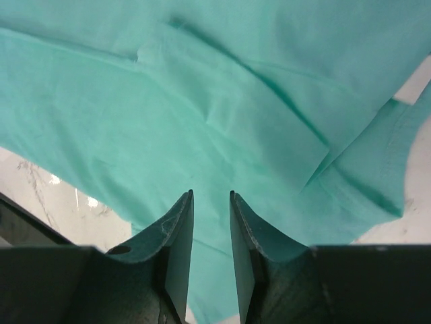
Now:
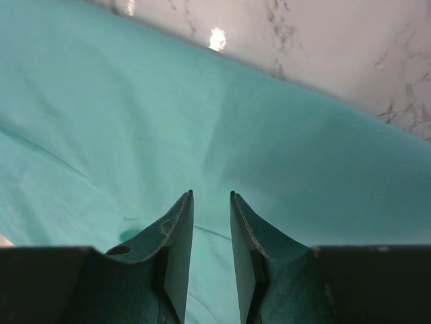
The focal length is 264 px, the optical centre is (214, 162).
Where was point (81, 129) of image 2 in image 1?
[100, 20]
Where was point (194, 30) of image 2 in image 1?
out of view
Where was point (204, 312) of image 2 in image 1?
[216, 192]
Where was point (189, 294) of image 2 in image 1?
[201, 174]
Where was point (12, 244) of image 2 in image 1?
[50, 177]
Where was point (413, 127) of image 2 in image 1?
out of view
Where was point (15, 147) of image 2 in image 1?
[50, 63]
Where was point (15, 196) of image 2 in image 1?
[51, 120]
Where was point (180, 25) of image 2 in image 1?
out of view
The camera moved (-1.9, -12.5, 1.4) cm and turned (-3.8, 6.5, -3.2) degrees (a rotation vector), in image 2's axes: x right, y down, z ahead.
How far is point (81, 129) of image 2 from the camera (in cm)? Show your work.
In image 1: (100, 20)
Lens distortion: small
Without the rotation = (100, 20) rotated by (3.8, -6.5, 3.2) degrees = (66, -20)
Shift in y = -20 - 129 = -149 px
Pixels from centre = -20 - 162 = -182 px
Depth = (focal length * move down - pixels from centre * move ahead) / shift = (264 * (-12.5) - (-182) * 1.4) / (-149) = (-3300 - (-254.8)) / (-149) = -3045.2 / (-149) = 20.4 cm
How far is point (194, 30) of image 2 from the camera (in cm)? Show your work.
In image 1: out of view, so can't triangulate
Estimated depth: about 13.6 cm
